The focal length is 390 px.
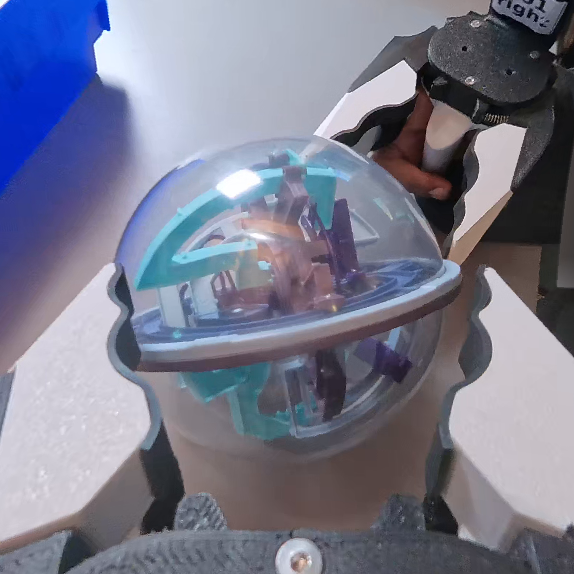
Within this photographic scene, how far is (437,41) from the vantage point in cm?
23.8

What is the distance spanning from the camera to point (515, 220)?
34.1cm

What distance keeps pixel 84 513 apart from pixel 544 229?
0.399m

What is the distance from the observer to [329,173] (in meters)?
0.151

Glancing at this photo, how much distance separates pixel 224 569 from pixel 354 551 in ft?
0.055

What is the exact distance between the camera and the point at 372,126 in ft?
0.810

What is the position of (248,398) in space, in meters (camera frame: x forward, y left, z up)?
(0.138, 0.013, -0.039)

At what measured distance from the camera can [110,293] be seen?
0.111 metres

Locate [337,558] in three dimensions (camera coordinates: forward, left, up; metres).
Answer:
(0.050, -0.007, -0.035)

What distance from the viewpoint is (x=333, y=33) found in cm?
41.5

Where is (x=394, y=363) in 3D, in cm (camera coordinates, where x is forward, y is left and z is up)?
(14.7, -4.1, -2.9)

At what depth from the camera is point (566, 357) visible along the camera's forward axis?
0.086 metres

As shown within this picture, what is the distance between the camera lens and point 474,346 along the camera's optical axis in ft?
0.319

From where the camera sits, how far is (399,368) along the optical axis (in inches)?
5.88
